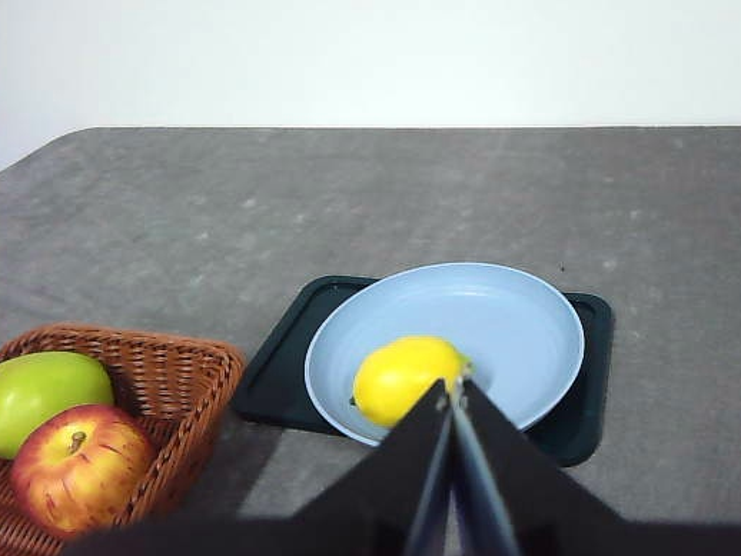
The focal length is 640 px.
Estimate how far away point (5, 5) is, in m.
0.879
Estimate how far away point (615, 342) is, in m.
0.490
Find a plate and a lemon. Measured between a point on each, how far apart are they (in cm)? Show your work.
Plate: at (507, 325), depth ≈ 50.0 cm
Lemon: at (402, 373), depth ≈ 40.4 cm
Difference in the image plane ≈ 7.7 cm
Depth difference = 50.0 − 40.4 = 9.6 cm
Straight-line distance = √(difference in the image plane² + depth difference²) = √(7.7² + 9.6²) = 12.3 cm
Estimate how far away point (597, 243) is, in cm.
59.4
